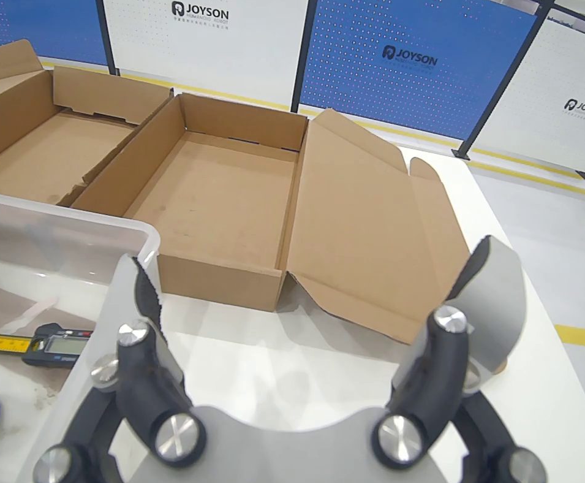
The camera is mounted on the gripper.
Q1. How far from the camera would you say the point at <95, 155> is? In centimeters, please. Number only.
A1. 42.4

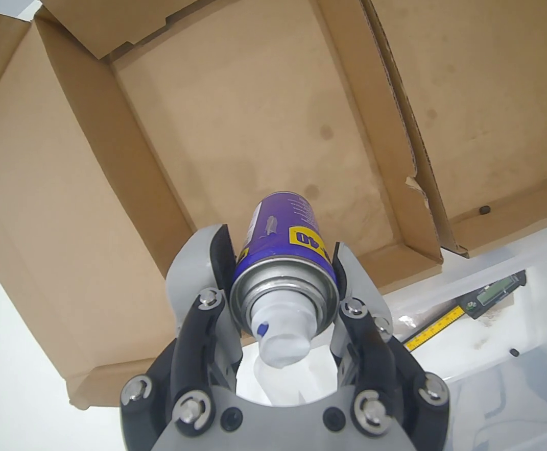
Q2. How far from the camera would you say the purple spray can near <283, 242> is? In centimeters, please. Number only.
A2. 10.4

